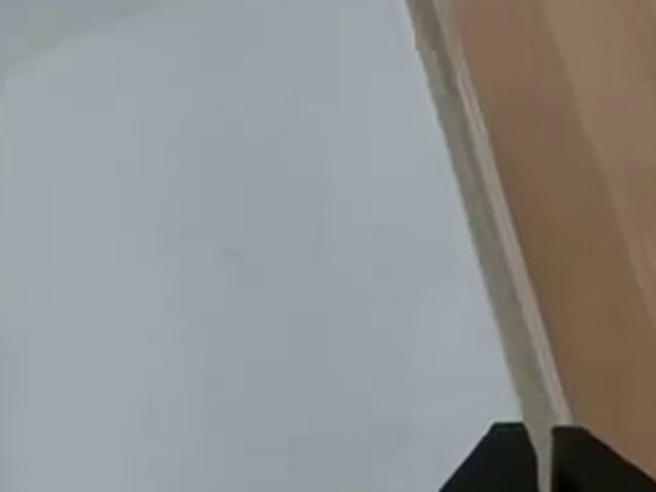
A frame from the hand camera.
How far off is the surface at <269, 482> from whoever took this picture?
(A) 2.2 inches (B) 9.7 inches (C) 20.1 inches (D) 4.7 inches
B
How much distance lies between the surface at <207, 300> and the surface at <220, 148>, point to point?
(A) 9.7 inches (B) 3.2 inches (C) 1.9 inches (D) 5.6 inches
C
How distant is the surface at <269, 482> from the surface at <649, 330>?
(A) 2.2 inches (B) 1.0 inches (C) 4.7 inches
C
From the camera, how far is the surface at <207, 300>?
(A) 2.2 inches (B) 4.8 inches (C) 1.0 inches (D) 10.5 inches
D
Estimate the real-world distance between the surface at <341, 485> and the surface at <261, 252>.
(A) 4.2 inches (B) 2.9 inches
B
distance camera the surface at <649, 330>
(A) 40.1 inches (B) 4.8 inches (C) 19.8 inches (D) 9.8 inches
D
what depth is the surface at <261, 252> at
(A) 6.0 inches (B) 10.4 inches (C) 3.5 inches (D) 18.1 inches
B
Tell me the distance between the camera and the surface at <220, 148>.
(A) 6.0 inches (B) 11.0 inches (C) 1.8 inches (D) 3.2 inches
B
